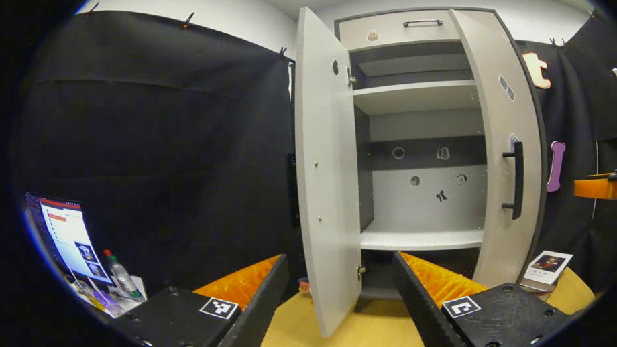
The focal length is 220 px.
1. Camera-to-point x=387, y=21 range?
[A] 0.423 metres
[B] 3.463 metres
[C] 1.718 metres
[D] 0.852 metres
A
2. If I'm looking through this camera, how far away is point x=457, y=287?
[A] 0.079 metres
[B] 0.021 metres
[C] 0.041 metres
[D] 0.011 metres
A
3. Determine the distance from point x=231, y=19 to point x=421, y=32.
[A] 1.414 metres
[B] 2.339 metres
A
4. Where along the depth axis is point x=231, y=19, counting from the camera?
[A] 2.011 metres
[B] 1.102 metres
[C] 0.604 metres
B
5. From this vantage point, how far off is point x=421, y=32?
[A] 0.201 metres
[B] 0.382 metres
B
